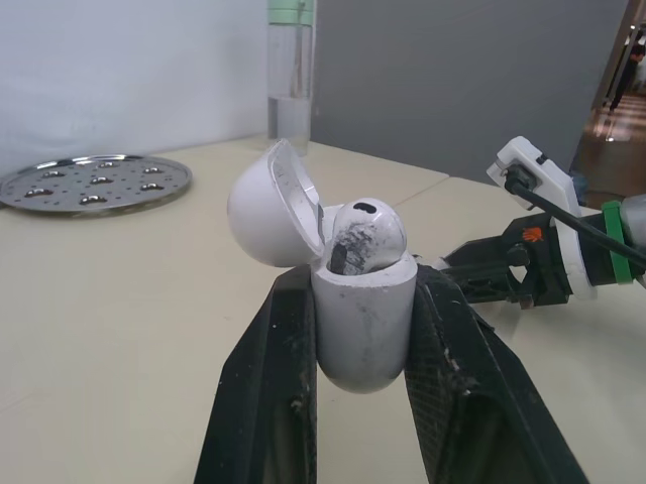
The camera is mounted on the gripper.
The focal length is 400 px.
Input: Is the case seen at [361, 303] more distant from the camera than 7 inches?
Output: No
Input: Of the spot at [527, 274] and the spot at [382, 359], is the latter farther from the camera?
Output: No
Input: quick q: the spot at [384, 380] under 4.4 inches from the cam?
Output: Yes
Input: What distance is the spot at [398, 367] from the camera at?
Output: Estimated at 3.2 inches.
